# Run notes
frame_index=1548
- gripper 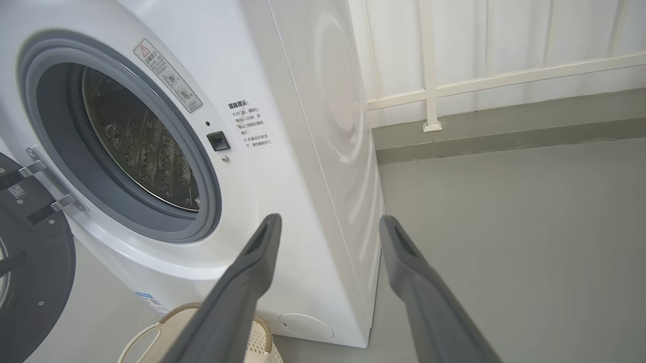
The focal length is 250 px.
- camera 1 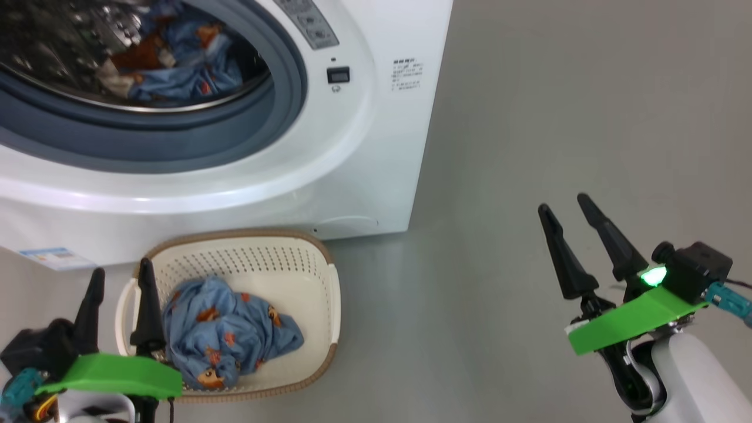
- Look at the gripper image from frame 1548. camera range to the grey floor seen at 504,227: 51.4 cm
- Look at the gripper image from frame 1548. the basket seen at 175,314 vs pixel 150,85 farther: the basket seen at 175,314
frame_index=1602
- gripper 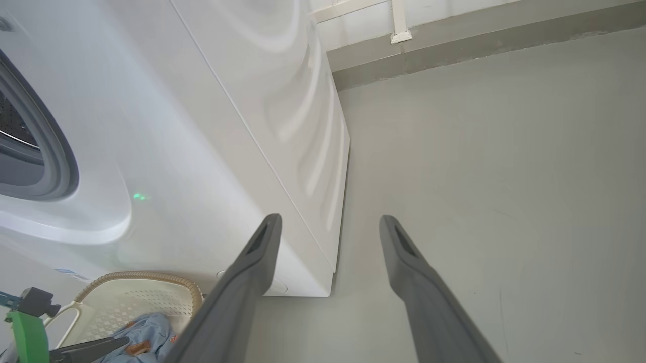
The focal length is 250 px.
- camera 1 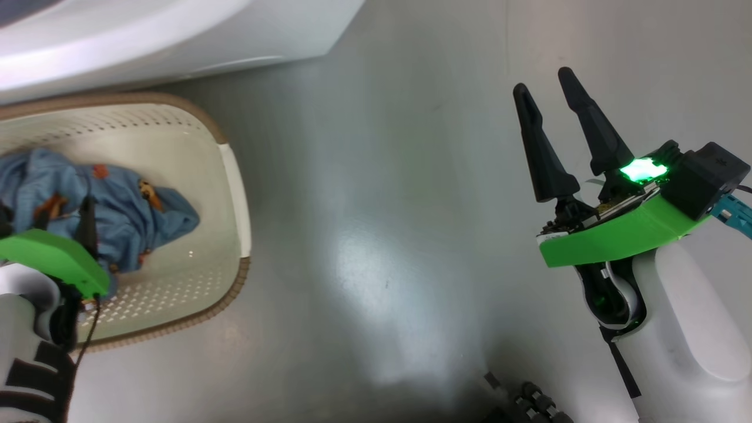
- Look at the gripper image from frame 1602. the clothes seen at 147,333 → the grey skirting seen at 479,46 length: 89.0 cm
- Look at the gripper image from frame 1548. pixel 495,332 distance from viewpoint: 37.3 cm
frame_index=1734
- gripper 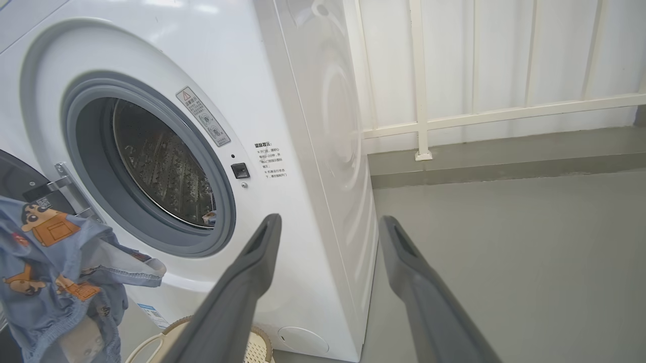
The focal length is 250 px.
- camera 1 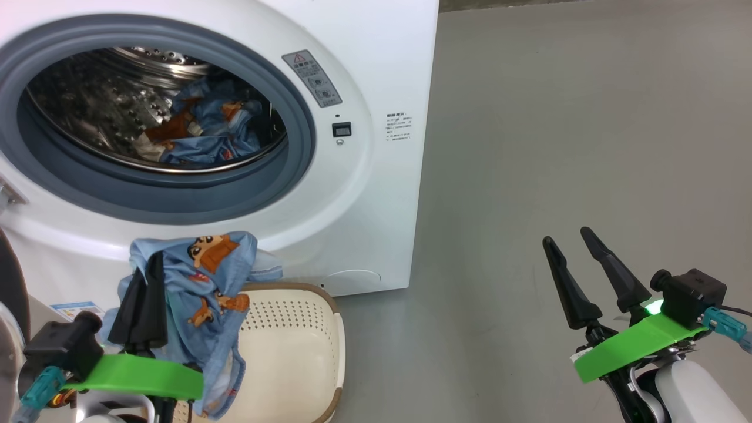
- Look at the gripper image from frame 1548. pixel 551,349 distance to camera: 33.2 cm
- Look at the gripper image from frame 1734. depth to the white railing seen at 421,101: 76.8 cm
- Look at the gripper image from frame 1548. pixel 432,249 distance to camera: 52.7 cm
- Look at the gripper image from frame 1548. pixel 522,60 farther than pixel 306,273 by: 35.7 cm
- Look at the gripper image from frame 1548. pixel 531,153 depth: 66.6 cm
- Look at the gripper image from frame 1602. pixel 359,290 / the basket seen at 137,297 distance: 34.1 cm
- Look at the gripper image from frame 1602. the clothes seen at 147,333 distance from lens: 38.4 cm
